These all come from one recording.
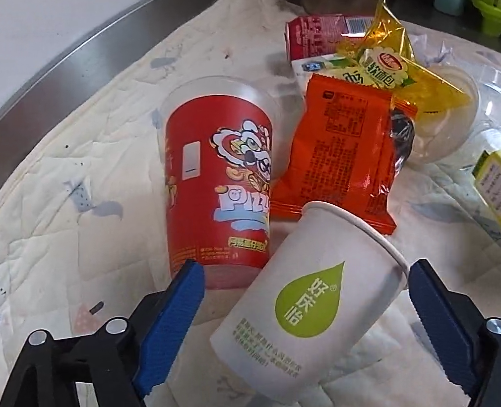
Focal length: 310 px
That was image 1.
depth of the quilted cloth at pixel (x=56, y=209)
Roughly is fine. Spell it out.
Twenty-four centimetres.
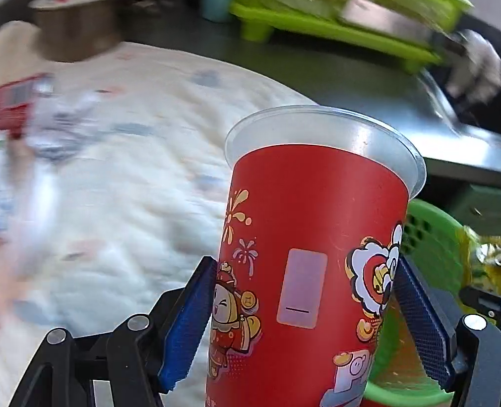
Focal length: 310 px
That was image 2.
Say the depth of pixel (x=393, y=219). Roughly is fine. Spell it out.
Nine centimetres.
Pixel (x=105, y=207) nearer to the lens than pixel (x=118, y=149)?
Yes.
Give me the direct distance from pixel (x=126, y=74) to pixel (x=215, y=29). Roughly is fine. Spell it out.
Twenty-one centimetres.
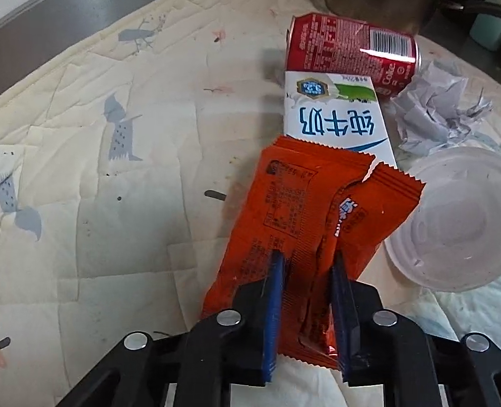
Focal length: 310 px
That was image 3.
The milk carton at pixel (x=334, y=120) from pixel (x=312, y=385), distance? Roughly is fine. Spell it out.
Fifteen centimetres.
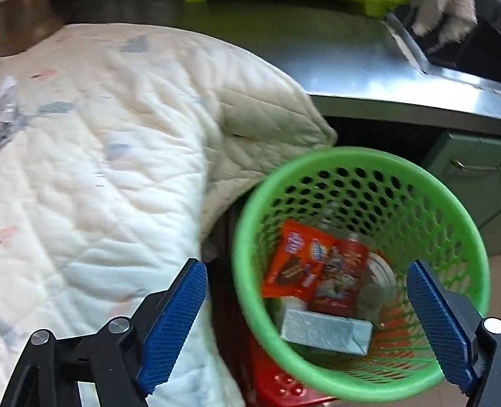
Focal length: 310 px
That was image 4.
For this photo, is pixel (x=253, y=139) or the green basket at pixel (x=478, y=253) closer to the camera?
The green basket at pixel (x=478, y=253).
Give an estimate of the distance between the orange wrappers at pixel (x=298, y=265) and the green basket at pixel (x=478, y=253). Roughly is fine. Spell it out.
Twenty-two centimetres.
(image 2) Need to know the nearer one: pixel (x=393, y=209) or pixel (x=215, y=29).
Pixel (x=393, y=209).
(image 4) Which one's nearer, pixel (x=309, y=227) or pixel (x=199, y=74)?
Pixel (x=199, y=74).
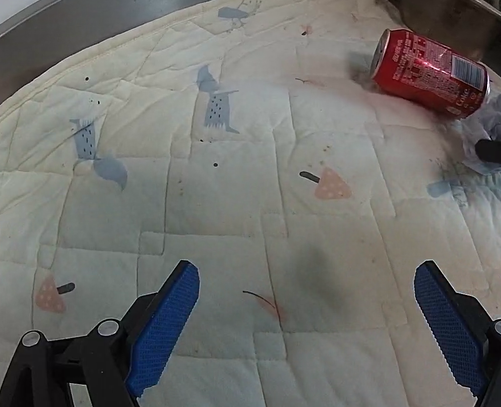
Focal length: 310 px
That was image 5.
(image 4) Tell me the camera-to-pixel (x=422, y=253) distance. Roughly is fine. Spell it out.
Thirty-five centimetres.
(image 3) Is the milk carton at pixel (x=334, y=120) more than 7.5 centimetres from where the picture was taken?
Yes.
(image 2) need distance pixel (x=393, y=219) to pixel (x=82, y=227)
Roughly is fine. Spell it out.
Twenty-four centimetres.
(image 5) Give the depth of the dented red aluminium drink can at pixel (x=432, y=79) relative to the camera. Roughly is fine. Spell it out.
Twenty-one centimetres.
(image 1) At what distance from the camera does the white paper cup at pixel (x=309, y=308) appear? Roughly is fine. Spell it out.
Eleven centimetres.
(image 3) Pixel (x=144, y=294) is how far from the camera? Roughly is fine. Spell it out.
Sixteen centimetres.
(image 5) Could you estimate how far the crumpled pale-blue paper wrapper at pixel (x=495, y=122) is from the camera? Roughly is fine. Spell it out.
Nineteen centimetres.
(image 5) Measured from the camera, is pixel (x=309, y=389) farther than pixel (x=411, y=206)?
No.
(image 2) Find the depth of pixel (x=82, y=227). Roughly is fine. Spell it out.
Twenty-three centimetres.
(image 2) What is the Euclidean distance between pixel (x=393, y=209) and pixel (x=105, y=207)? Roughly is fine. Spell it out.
Twenty-three centimetres.
